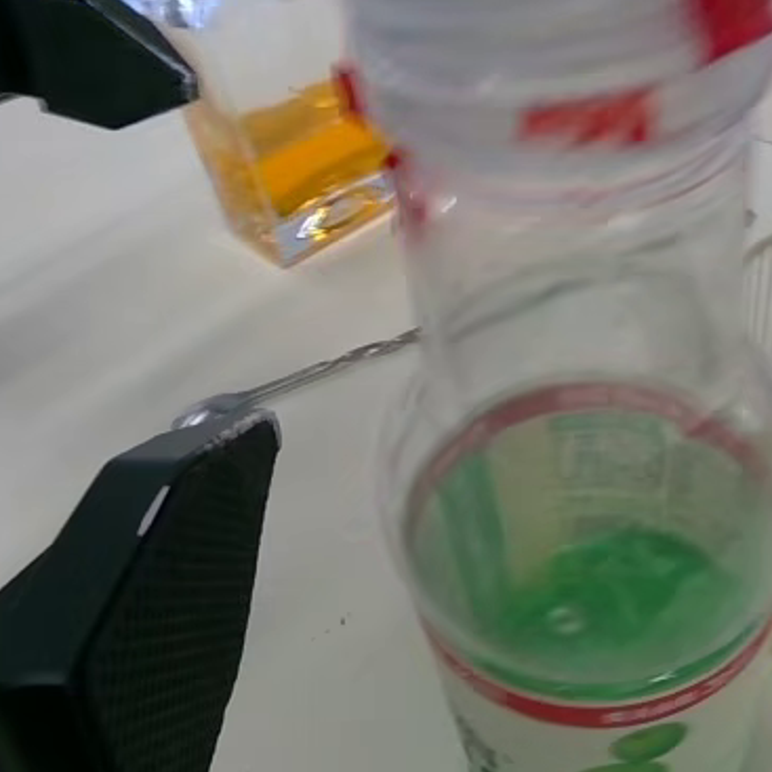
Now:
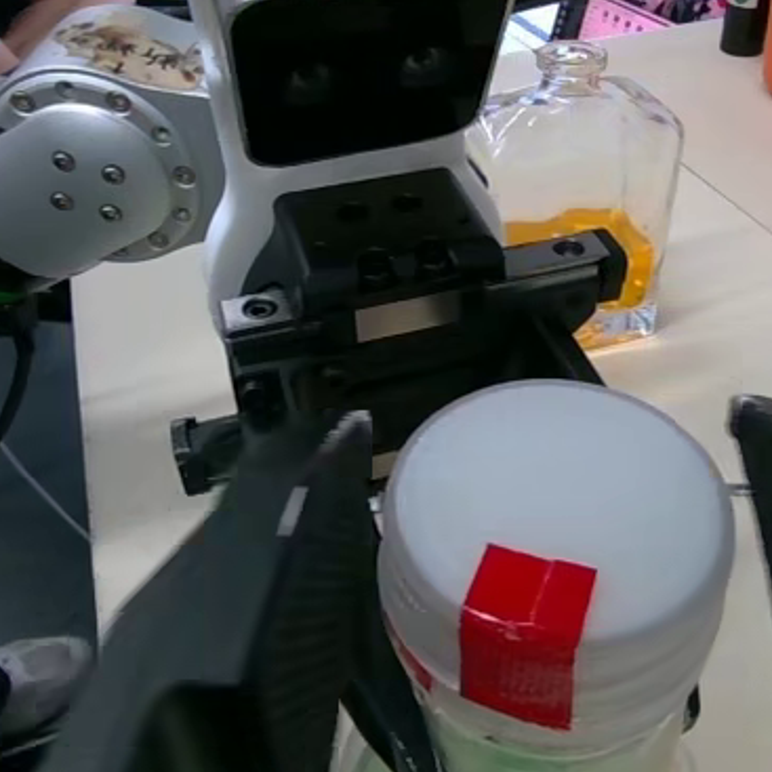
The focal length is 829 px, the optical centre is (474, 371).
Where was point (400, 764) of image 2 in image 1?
moved
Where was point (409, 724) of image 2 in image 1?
moved
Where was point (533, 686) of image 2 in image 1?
moved
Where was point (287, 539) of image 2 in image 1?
on the gripper
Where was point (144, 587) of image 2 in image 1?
on the gripper
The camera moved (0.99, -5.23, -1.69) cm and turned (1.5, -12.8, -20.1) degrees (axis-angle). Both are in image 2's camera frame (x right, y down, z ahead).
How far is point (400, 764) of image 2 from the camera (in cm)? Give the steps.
Same point in image 1: it moved, so can't triangulate
Depth ≈ 9.9 cm
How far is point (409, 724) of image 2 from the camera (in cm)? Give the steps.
Same point in image 1: it moved, so can't triangulate
Depth ≈ 9.9 cm
